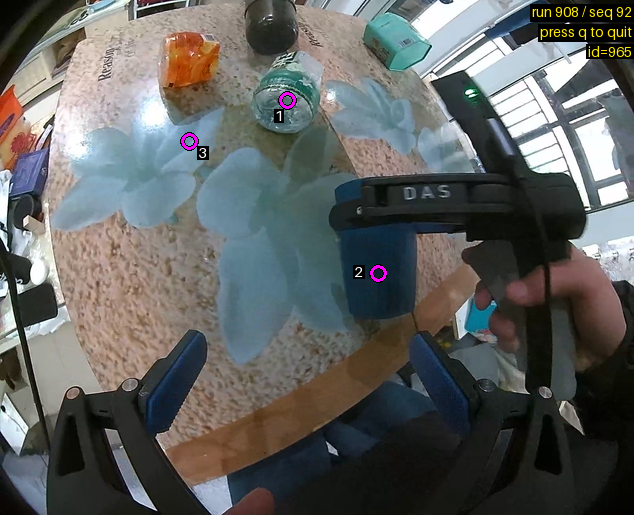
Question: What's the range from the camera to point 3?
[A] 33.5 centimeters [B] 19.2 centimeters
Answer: B

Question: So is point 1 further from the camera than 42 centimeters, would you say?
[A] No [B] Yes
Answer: A

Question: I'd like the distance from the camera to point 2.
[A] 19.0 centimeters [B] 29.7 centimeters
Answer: A

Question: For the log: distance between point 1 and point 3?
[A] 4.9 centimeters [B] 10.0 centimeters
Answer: B

